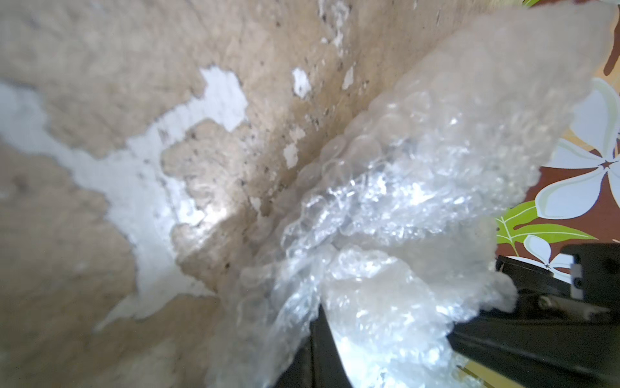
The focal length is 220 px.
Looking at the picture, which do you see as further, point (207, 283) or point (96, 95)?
point (207, 283)

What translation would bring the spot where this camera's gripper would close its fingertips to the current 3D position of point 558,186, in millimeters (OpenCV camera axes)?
(530, -60, 363)

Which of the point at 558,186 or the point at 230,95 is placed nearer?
the point at 230,95

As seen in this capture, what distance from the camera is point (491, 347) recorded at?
8.6 centimetres

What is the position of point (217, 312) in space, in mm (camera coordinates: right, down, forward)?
(-29, 36, 69)

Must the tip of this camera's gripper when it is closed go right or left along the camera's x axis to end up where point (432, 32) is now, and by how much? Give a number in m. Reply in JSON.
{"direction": "right", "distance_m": 0.075}

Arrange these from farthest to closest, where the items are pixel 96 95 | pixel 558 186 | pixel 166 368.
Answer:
pixel 558 186 > pixel 166 368 > pixel 96 95

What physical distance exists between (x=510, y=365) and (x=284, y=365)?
88 mm

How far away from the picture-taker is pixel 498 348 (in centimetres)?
8.4

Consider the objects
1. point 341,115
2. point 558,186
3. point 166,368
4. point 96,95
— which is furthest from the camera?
point 558,186

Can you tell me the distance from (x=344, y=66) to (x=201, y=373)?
112 millimetres

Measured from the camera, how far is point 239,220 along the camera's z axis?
0.07m

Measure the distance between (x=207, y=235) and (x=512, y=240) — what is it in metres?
0.72

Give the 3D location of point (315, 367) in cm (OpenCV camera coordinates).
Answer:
(0.2, 4.7, 6.2)

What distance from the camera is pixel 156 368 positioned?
0.195ft

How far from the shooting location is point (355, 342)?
91 mm

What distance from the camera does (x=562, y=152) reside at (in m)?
0.44

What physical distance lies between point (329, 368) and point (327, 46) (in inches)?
3.74

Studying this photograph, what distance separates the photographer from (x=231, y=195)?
0.06m

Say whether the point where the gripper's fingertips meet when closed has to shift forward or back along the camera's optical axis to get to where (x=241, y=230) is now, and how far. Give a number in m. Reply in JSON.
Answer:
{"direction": "back", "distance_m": 0.027}

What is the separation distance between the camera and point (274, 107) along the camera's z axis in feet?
0.22

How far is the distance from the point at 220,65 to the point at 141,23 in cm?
1.6

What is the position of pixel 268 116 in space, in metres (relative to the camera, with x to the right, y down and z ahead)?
(-0.012, -0.021, 0.066)

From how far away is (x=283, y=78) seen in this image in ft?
0.22

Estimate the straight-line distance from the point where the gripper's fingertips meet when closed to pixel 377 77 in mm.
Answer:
104

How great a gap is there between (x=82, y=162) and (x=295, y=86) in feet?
0.18

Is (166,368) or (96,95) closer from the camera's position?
(96,95)
